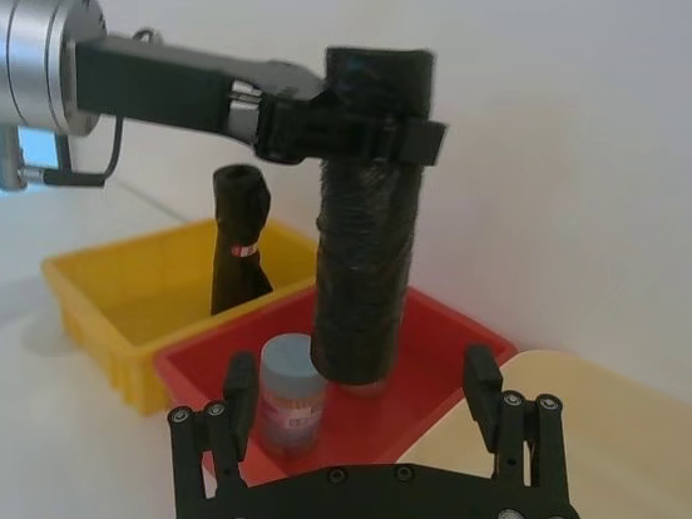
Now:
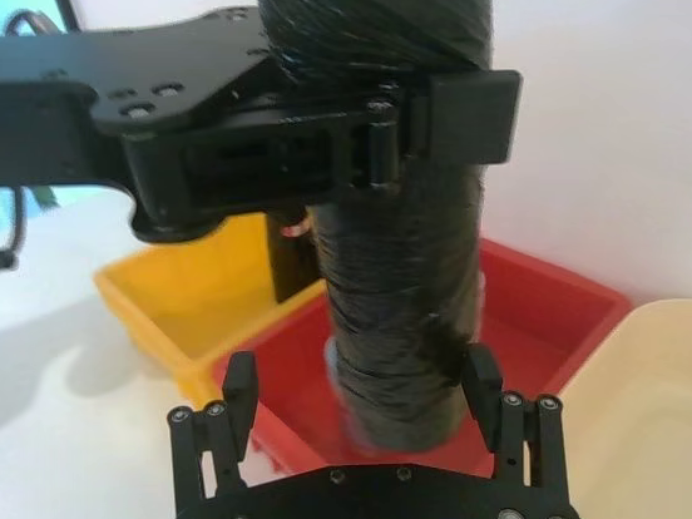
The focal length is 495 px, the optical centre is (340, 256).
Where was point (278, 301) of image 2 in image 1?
[214, 312]
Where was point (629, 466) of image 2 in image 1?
hidden
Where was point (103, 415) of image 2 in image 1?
[27, 395]
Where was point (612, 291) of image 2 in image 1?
[501, 338]
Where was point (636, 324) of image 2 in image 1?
[514, 364]
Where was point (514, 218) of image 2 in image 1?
[430, 270]
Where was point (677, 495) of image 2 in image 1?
hidden
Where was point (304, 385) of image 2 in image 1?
hidden
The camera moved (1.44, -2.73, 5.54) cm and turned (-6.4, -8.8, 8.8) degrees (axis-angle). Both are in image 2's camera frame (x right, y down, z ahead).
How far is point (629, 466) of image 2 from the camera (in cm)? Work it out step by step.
Same point in image 1: hidden, so can't triangulate
Estimated depth ≈ 31.2 cm
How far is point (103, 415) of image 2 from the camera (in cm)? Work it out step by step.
Same point in image 1: (27, 395)
Lens distortion: small
Corrected for the turn = (27, 395) rotated by (6.4, 8.8, -8.8) degrees = (149, 365)
Disparity in y = 365 - 415 = -50 px
Pixels from centre = 365 - 256 = 109 px
Depth = (focal length · move down - pixels from centre · move ahead) / disparity = (495 · (-2.73) - 109 · 5.54) / (-50) = (-1351.35 - 603.86) / (-50) = -1955.21 / (-50) = 39.1 cm
